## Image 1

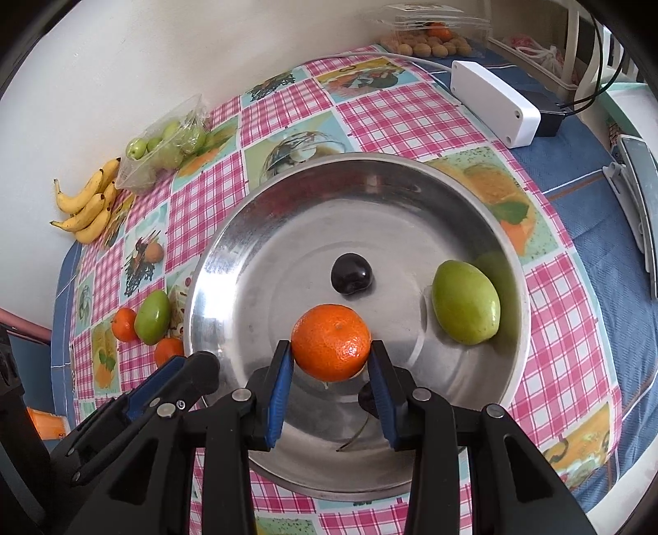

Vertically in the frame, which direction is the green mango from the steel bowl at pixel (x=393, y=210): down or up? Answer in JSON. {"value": "down"}
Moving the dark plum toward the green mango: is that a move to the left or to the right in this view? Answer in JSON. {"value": "left"}
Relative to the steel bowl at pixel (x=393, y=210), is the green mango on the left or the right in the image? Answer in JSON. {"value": "left"}
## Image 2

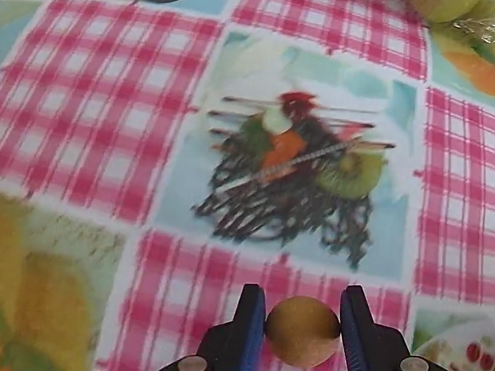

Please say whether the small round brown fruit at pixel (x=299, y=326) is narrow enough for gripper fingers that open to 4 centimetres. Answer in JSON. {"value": true}
